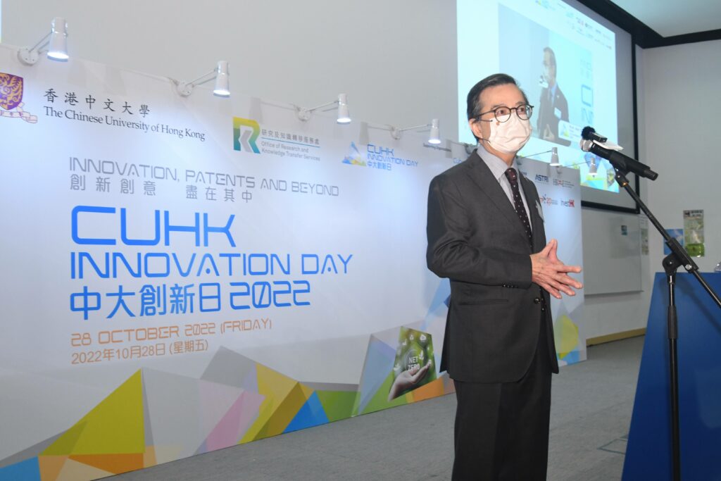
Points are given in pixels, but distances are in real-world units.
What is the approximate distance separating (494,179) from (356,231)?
108 inches

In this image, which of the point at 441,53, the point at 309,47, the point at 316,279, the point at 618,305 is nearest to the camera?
the point at 316,279

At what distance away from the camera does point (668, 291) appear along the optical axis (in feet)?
6.90

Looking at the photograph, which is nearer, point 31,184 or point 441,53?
point 31,184

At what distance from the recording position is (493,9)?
6676mm

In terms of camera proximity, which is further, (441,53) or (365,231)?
(441,53)

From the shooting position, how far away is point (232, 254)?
3672 mm

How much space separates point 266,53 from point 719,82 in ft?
26.5

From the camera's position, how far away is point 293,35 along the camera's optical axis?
4902 millimetres

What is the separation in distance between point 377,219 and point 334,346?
997 mm

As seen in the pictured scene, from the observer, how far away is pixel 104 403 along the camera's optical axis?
3.09 metres

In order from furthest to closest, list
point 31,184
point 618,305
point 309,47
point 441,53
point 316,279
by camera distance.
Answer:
point 618,305 > point 441,53 > point 309,47 > point 316,279 > point 31,184

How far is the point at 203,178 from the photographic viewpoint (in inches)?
141

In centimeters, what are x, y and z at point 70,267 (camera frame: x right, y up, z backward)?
(-140, -13, -300)

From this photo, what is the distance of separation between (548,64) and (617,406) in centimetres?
465

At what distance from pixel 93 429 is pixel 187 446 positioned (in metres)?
0.54

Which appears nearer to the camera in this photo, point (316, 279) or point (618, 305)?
point (316, 279)

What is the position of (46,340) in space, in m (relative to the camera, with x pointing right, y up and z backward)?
(-1.47, -0.47, -2.92)

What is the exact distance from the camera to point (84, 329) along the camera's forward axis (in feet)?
9.98

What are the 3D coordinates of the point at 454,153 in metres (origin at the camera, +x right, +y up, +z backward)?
(0.80, 0.74, -5.34)

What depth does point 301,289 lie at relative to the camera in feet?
13.2

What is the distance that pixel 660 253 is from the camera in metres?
10.0

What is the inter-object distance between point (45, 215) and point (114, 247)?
36 centimetres
